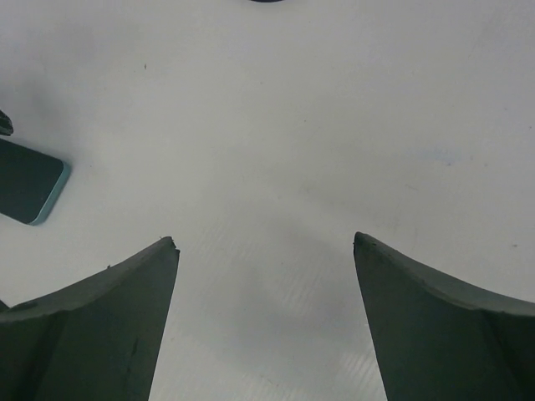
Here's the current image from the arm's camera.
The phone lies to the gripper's left.
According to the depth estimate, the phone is 32.1 cm from the camera.
